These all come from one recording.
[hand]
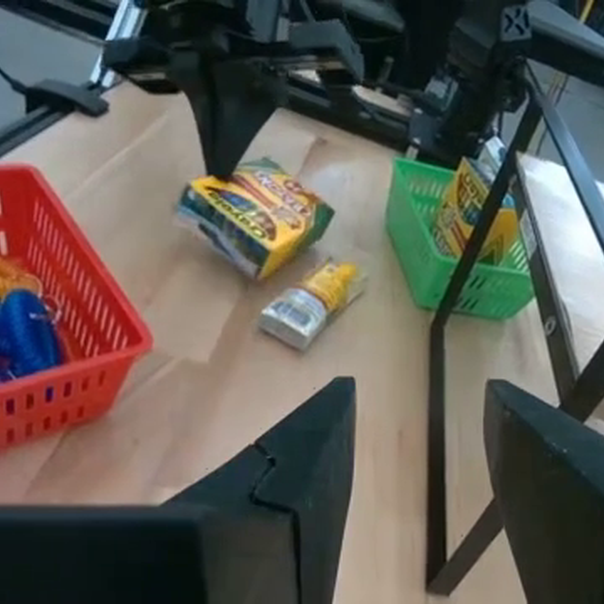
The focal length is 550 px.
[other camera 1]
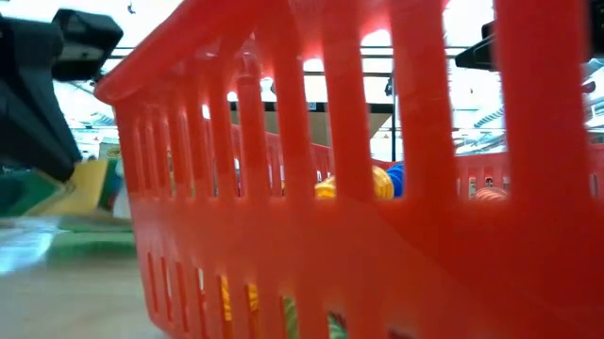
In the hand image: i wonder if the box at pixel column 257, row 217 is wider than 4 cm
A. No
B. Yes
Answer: B. Yes
